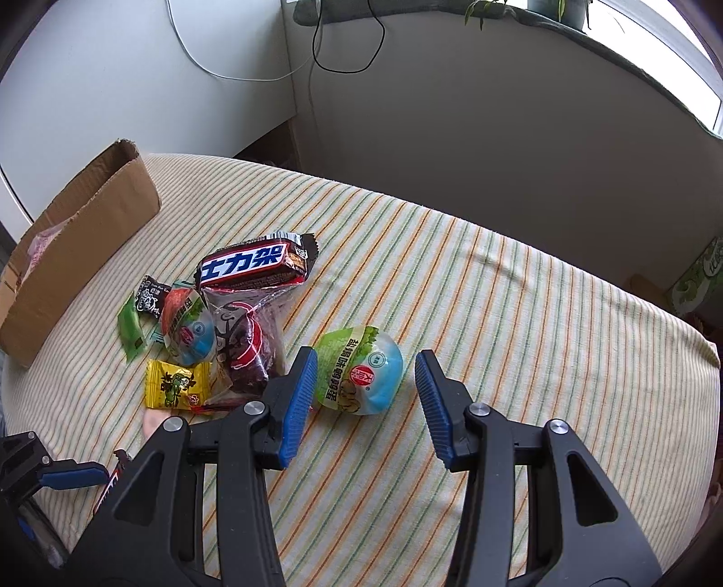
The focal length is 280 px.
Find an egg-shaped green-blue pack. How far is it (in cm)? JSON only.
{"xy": [360, 359], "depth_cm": 10.6}
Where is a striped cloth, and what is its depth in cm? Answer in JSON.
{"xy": [541, 339], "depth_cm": 13.1}
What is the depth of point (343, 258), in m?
0.17
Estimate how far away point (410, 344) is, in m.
0.14
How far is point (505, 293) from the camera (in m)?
0.15
